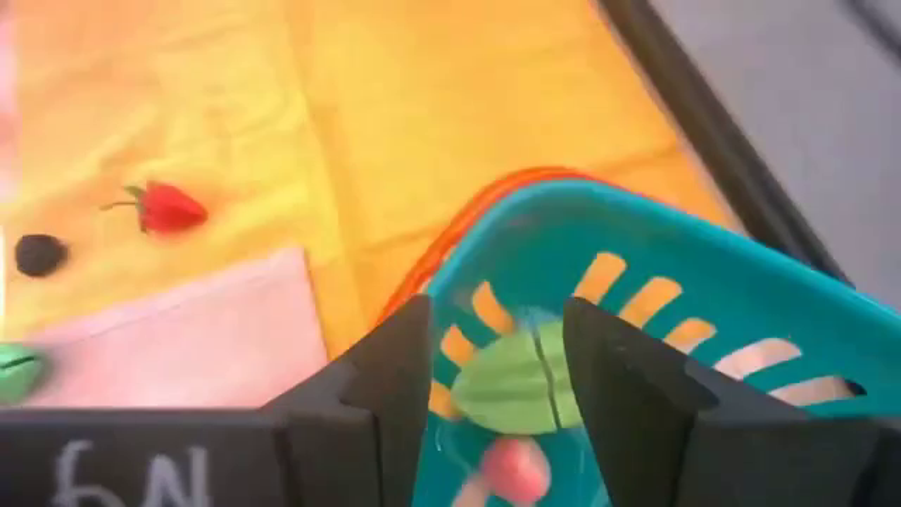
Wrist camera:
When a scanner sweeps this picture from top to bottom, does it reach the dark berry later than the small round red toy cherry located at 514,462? No.
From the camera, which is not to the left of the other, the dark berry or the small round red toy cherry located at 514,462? The small round red toy cherry.
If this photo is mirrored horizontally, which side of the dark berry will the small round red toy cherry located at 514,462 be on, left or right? Left.
